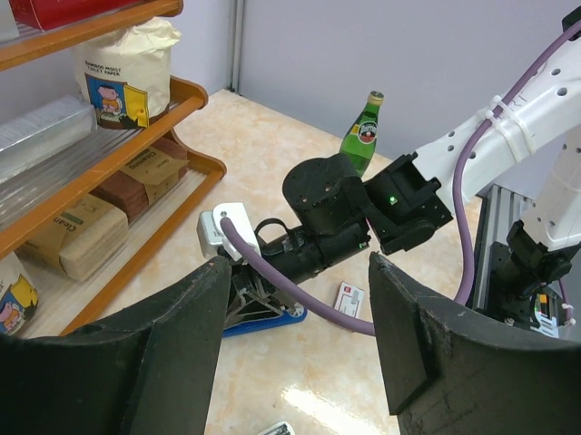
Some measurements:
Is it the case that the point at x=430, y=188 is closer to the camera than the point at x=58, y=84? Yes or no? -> yes
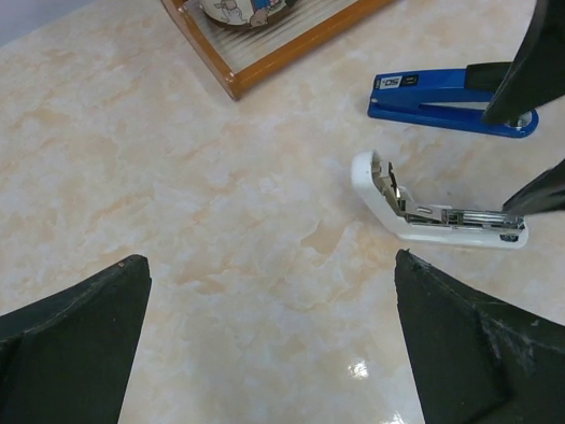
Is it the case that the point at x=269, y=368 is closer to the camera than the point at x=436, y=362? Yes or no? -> no
